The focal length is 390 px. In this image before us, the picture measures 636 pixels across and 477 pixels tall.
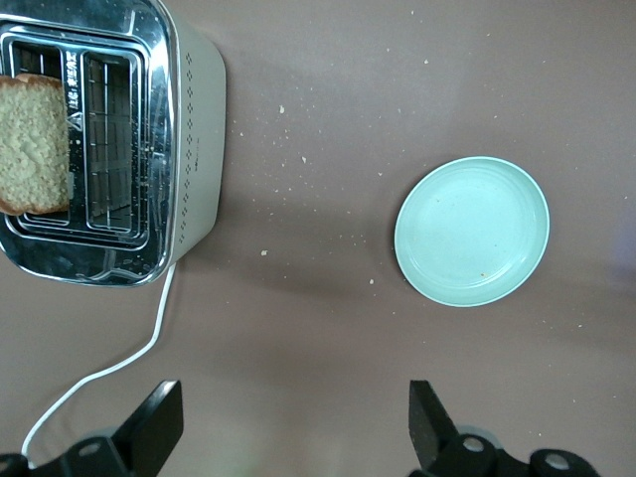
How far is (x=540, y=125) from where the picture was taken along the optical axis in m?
0.47

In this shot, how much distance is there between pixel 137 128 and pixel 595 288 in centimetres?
59.9

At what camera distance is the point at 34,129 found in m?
0.29

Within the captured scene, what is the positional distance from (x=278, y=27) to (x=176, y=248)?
0.932ft

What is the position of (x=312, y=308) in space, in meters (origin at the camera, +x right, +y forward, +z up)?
(-0.012, 0.542, -0.093)

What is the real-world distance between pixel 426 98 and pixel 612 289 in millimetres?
377

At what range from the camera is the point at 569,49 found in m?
0.45

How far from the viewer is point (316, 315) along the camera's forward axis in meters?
0.55

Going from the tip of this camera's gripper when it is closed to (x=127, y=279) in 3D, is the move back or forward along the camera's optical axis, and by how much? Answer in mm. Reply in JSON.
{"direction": "forward", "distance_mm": 171}

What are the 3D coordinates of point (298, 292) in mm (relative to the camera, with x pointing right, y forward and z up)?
(-31, 535, -69)

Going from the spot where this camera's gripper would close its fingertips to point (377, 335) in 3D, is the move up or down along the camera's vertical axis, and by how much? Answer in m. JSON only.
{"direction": "down", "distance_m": 0.071}

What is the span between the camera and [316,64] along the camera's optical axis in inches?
17.92

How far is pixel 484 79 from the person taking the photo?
46.1cm

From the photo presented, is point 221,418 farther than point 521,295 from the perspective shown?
Yes

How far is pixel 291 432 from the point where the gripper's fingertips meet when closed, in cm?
49.9

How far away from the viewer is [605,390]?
0.58 metres

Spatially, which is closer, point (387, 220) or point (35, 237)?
point (35, 237)

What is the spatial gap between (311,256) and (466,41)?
323 mm

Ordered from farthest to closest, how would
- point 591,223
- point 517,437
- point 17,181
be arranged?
point 517,437 > point 591,223 > point 17,181

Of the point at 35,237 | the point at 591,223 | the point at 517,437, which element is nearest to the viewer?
the point at 35,237

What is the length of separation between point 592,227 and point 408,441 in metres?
0.42

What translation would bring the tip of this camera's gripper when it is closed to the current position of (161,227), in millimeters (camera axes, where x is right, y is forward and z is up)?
(-125, 161, 75)

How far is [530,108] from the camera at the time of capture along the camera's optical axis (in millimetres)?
470

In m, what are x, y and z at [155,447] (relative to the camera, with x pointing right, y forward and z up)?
(-0.055, 0.127, -0.068)

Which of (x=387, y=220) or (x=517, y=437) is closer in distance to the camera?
(x=387, y=220)

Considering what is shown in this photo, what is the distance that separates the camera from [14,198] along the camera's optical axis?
0.29 meters

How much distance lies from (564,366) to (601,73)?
40.5cm
